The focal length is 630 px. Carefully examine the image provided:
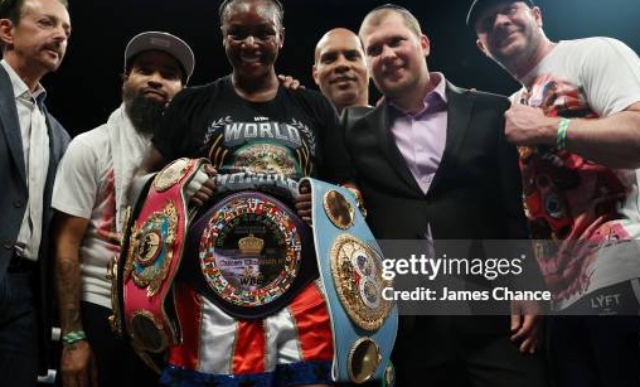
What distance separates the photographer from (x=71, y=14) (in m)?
2.49

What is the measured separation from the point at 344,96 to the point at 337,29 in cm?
29

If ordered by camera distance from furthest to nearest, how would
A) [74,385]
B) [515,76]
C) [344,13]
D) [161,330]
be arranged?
[344,13] > [515,76] > [74,385] > [161,330]

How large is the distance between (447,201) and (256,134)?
2.10 feet

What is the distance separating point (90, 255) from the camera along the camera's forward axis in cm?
198

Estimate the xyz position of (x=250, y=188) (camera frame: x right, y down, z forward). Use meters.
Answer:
(-0.17, -0.01, 1.54)

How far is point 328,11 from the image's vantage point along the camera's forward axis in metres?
2.59

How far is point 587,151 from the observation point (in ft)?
6.29

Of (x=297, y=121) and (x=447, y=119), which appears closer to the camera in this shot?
(x=297, y=121)

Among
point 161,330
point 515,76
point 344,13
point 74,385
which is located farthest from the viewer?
point 344,13

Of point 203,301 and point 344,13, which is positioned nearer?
point 203,301

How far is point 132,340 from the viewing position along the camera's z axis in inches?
59.9

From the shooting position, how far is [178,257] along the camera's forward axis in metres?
1.43

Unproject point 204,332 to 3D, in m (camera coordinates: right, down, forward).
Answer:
(-0.27, 0.32, 1.46)

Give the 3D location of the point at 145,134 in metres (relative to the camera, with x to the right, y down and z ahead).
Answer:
(-0.61, -0.21, 2.18)

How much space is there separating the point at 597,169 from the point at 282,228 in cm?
104

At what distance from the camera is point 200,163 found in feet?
5.03

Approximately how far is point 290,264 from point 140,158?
854 millimetres

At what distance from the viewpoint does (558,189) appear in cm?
198

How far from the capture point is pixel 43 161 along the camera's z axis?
2009 mm

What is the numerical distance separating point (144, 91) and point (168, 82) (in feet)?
0.31

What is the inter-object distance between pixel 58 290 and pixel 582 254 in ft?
5.21

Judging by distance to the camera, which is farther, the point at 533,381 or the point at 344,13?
the point at 344,13
